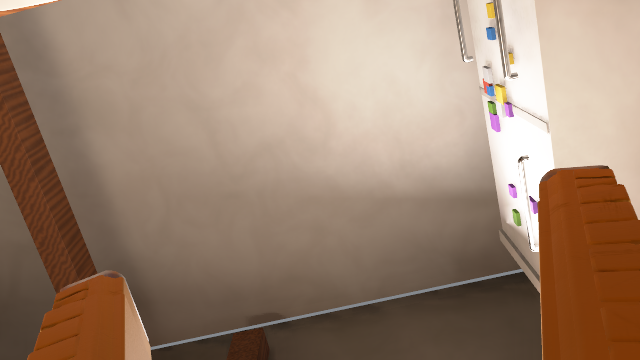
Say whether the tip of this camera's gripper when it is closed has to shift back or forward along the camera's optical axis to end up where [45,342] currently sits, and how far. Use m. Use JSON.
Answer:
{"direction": "back", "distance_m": 0.039}

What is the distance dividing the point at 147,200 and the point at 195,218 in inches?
12.91

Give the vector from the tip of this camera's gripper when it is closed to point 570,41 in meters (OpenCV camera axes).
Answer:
(0.867, -0.507, 1.772)

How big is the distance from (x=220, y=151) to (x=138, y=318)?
340.6 centimetres

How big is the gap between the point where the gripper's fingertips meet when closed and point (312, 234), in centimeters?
353.4

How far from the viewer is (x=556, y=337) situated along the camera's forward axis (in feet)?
0.298

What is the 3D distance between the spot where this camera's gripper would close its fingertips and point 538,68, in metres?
2.042

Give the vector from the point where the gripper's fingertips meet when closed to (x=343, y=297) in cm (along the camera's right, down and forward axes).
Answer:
(15.7, 78.2, 365.9)

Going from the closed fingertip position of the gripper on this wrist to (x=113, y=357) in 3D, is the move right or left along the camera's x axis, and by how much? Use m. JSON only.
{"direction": "left", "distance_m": 0.049}

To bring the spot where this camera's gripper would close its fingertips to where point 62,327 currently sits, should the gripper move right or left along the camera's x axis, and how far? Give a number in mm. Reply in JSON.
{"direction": "left", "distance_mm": 66}

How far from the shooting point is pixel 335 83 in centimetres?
338.1

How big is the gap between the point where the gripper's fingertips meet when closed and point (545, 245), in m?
0.066

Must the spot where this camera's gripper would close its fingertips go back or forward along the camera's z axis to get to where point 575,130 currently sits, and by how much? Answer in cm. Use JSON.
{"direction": "forward", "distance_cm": 186.8}

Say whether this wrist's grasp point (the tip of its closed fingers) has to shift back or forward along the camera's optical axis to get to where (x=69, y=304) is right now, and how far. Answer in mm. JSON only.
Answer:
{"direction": "back", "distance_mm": 22}

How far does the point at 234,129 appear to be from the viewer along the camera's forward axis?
3.472 meters

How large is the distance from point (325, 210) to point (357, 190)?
0.248 m

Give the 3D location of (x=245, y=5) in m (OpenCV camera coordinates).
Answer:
(-0.434, -1.016, 3.246)

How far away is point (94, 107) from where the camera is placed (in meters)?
3.434

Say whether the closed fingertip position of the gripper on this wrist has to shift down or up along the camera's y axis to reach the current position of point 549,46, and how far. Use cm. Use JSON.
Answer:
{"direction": "up", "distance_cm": 49.1}

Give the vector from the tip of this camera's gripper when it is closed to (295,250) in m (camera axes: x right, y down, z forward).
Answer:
(-0.168, 0.446, 3.553)
